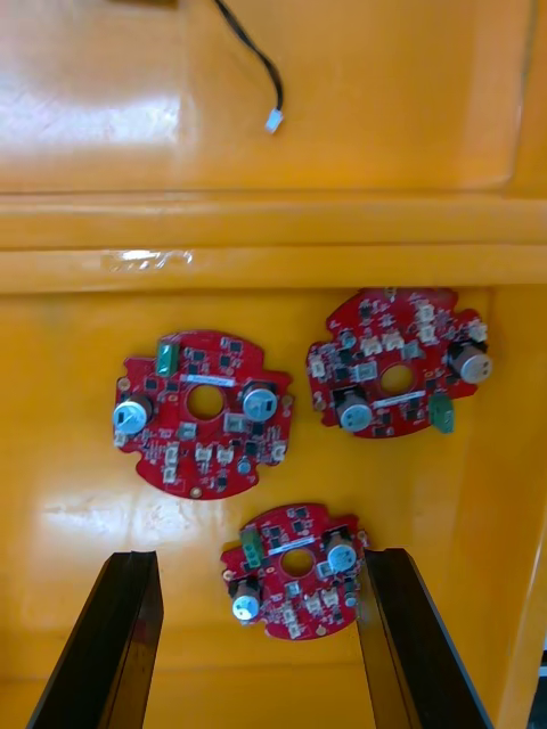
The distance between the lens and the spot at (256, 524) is 26.3 centimeters.
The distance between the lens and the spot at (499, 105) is 20.2 centimeters.
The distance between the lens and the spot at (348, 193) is 21.0 centimeters.
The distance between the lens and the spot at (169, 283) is 15.7 centimeters.
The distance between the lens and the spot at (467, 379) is 21.8 centimeters.
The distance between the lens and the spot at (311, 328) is 22.9 centimeters.
